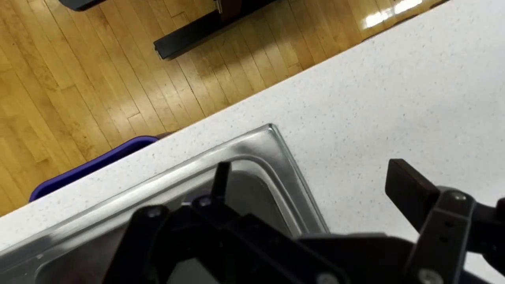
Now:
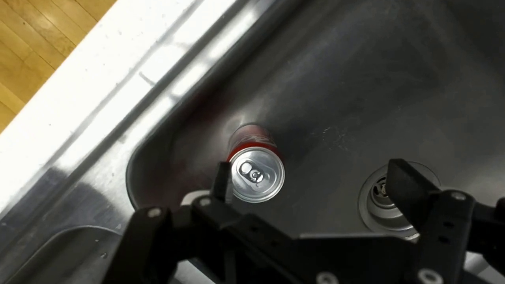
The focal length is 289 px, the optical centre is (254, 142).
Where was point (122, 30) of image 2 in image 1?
[51, 199]
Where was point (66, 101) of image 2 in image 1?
[3, 226]
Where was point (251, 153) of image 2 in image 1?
hidden
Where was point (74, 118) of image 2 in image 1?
[4, 236]
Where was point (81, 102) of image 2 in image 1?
[12, 229]
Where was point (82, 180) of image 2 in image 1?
out of view
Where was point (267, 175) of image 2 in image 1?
out of view
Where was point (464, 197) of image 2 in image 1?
on the gripper
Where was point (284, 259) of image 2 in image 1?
on the gripper
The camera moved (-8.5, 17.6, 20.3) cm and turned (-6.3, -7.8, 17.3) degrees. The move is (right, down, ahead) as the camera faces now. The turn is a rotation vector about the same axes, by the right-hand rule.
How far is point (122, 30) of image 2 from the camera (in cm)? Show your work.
Match in image 1: (51, 199)
Lens distortion: small
With the camera's turn undone = (51, 199) rotated by (6.3, 7.8, -17.3) degrees = (127, 210)
Shift in y = 210 - 30 = 180 px
Pixels from centre = 210 - 142 = 68 px
Depth = (focal length · move down - pixels from centre · move ahead) / shift = (289 · 17.6 - 68 · 20.3) / 180 = (5086.4 - 1380.4) / 180 = 3706 / 180 = 20.6 cm
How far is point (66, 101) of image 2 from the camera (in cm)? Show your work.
Match in image 1: (3, 226)
Lens distortion: small
With the camera's turn undone = (3, 226) rotated by (6.3, 7.8, -17.3) degrees = (98, 243)
Shift in y = 243 - 101 = 142 px
Pixels from centre = 243 - 142 = 101 px
Depth = (focal length · move down - pixels from centre · move ahead) / shift = (289 · 17.6 - 101 · 20.3) / 142 = (5086.4 - 2050.3) / 142 = 3036.1 / 142 = 21.4 cm
